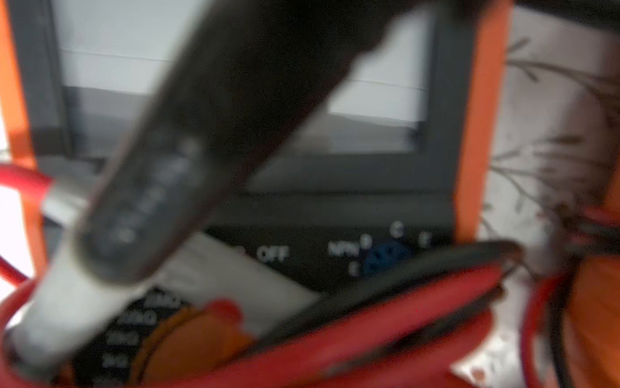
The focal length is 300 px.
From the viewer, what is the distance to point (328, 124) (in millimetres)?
78

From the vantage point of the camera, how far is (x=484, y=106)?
77mm

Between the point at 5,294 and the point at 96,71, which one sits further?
the point at 5,294

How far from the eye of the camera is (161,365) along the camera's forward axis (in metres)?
0.069

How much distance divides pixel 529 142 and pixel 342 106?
0.224 feet

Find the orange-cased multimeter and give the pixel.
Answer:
(104,22)

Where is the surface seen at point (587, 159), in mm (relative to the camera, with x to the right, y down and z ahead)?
(86, -10, 111)

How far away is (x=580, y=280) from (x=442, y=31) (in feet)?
0.260

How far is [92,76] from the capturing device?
0.216 ft

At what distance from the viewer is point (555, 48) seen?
10.2 centimetres

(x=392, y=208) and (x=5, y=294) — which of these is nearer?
(x=392, y=208)

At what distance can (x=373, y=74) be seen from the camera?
76mm

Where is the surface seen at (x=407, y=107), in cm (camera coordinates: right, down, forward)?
(2.3, -1.9, 7.8)

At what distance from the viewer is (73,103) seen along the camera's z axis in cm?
6.6

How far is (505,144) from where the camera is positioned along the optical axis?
10.8 centimetres

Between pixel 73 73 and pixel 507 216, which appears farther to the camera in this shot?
pixel 507 216

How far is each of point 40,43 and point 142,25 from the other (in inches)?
0.94
